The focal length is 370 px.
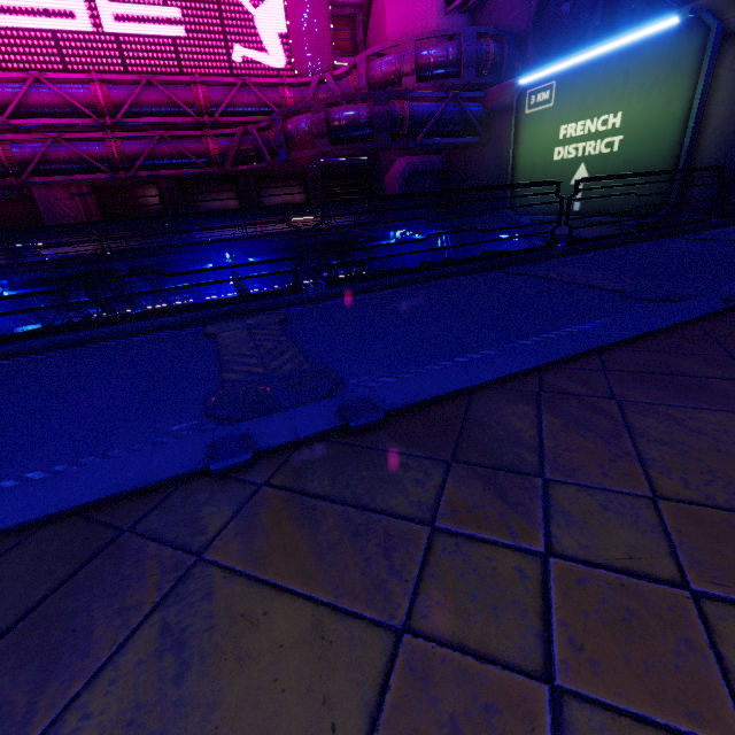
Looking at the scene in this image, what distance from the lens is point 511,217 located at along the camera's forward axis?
19500 mm

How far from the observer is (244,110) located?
73.8ft

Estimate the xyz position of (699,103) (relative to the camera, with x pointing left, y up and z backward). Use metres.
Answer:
(-9.94, 7.88, -10.98)

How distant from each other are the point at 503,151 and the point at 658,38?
7737 millimetres

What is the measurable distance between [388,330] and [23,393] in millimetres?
3644

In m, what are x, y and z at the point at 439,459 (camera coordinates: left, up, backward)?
(-0.38, -0.49, -1.96)

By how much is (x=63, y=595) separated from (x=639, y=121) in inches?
705

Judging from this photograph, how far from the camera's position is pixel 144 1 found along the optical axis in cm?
1984

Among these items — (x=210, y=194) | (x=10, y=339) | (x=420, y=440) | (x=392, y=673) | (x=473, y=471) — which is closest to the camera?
(x=392, y=673)

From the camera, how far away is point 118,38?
20.0m

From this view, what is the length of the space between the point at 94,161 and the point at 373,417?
25681mm

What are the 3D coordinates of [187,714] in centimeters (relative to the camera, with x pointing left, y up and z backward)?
(51, -99, -105)

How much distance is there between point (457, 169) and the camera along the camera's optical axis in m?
22.5

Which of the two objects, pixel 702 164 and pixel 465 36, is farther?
pixel 465 36

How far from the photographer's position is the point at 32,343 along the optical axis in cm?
455

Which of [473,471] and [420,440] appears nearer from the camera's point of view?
[473,471]

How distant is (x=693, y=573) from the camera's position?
4.26ft

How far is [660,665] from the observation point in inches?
41.9

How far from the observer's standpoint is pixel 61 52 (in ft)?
63.4

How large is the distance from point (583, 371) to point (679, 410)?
636mm

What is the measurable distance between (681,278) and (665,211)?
32.4 ft

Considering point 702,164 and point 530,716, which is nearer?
point 530,716

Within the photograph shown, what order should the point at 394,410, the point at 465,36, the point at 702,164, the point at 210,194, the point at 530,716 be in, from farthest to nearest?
1. the point at 210,194
2. the point at 465,36
3. the point at 702,164
4. the point at 394,410
5. the point at 530,716
